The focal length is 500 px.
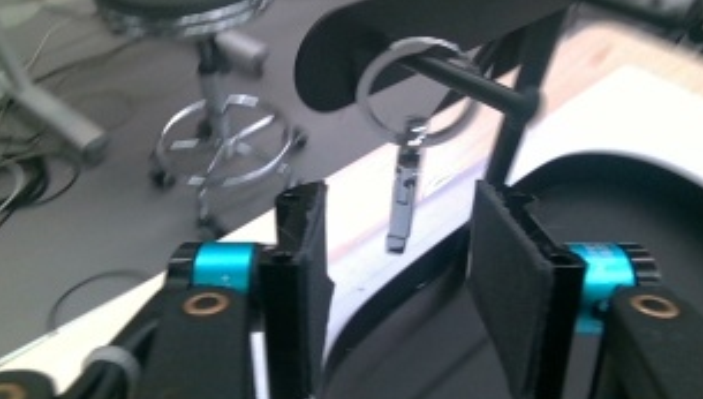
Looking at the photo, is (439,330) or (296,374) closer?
(296,374)

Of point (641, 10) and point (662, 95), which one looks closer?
point (641, 10)

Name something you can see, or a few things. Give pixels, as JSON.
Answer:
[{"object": "silver key ring", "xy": [413, 77]}]

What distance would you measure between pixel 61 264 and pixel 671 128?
1.146 meters

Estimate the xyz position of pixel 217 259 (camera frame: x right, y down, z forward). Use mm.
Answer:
(-23, 10, 85)

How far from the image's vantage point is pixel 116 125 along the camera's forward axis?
1.420m

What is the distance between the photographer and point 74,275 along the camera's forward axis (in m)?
1.073

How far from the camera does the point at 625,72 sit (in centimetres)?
46.4

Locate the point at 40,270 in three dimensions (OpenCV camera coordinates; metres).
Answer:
(-0.672, 0.155, 1.078)

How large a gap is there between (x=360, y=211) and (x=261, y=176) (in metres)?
0.935

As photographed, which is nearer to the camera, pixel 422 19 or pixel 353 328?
pixel 422 19

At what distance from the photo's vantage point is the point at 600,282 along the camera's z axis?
0.255 feet

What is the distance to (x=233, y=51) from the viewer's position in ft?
5.346

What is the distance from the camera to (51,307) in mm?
1018

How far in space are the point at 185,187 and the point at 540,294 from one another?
1.256 metres

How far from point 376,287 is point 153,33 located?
28.87 inches

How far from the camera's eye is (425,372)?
0.256m

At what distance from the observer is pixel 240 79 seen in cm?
159.7
